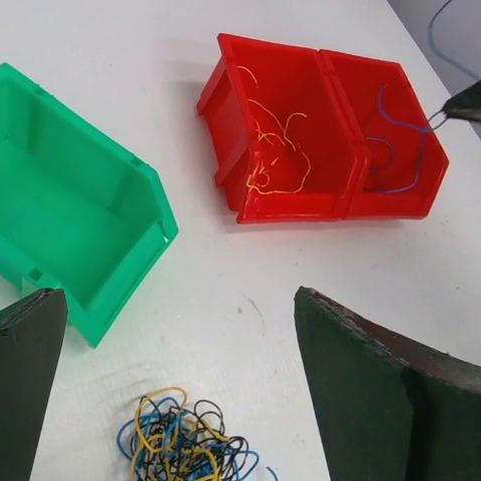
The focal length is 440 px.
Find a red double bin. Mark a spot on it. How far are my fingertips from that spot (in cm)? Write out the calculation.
Where the fingertips would meet: at (178, 299), depth ≈ 14.9 cm
Red double bin: at (323, 162), depth ≈ 44.2 cm
Forward = object depth - fingertip depth = 44.2 - 14.9 = 29.3 cm
Right of the fingertips ≈ 14.4 cm
Down from the fingertips ≈ -10.2 cm
Distance = sqrt(forward^2 + right^2 + down^2) = sqrt(29.3^2 + 14.4^2 + (-10.2)^2) = 34.2 cm
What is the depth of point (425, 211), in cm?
47.3
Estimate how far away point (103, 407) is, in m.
0.319
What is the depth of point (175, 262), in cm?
39.0
